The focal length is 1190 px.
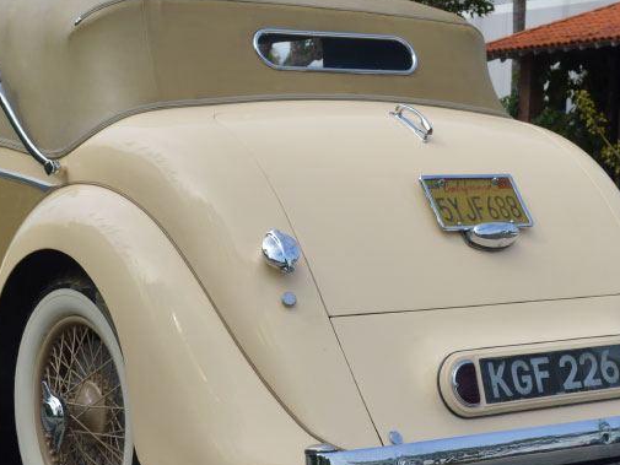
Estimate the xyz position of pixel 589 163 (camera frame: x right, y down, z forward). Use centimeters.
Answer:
(96, -24, 419)

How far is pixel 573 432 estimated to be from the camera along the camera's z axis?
3150mm

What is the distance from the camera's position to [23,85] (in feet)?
13.6

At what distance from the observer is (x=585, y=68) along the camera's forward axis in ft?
92.4

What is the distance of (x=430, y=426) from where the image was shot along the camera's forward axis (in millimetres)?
3126

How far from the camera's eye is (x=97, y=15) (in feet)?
13.2

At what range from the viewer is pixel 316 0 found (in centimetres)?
444

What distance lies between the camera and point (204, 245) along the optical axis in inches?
128

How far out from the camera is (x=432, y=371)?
10.6ft

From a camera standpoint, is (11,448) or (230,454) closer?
(230,454)

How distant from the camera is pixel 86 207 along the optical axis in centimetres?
351

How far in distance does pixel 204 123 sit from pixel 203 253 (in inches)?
22.5

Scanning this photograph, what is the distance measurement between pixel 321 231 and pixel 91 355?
31.6 inches

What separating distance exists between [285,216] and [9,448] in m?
2.18

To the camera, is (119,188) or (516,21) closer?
(119,188)

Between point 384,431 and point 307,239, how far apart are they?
596 mm

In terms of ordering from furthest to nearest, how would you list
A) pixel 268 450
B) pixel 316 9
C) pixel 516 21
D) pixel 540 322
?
pixel 516 21 → pixel 316 9 → pixel 540 322 → pixel 268 450

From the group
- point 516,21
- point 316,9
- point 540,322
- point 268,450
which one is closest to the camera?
point 268,450

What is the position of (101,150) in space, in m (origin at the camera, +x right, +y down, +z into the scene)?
(-0.65, -0.26, 3.67)

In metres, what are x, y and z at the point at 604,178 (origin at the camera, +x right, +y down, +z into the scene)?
(1.01, -0.18, 4.18)

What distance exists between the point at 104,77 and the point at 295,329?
127 cm

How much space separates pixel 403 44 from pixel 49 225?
5.36ft

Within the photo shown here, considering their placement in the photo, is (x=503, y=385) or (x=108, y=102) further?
(x=108, y=102)
